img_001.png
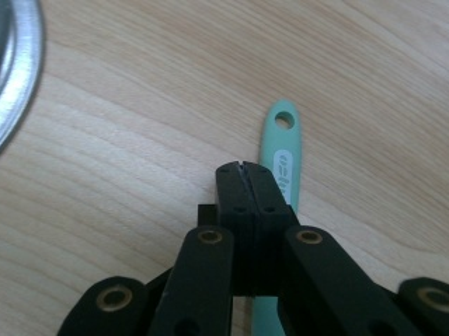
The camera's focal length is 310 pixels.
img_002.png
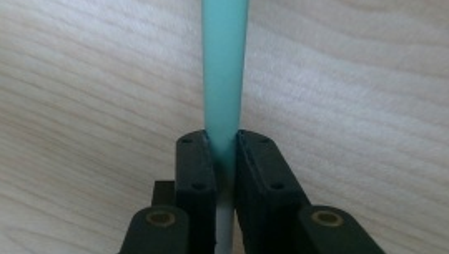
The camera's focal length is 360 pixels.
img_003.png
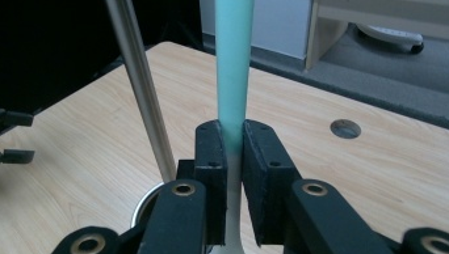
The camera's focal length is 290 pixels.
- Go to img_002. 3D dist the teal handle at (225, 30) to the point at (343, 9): 7 centimeters.
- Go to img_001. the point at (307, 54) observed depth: 13 centimeters.
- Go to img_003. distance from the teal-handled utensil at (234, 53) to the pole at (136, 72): 16 centimeters.
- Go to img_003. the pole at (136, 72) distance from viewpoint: 23 centimeters.
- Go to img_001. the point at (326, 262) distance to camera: 6 centimeters.
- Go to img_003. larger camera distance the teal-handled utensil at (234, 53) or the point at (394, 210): The point at (394, 210).
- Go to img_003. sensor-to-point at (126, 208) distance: 41 centimeters.
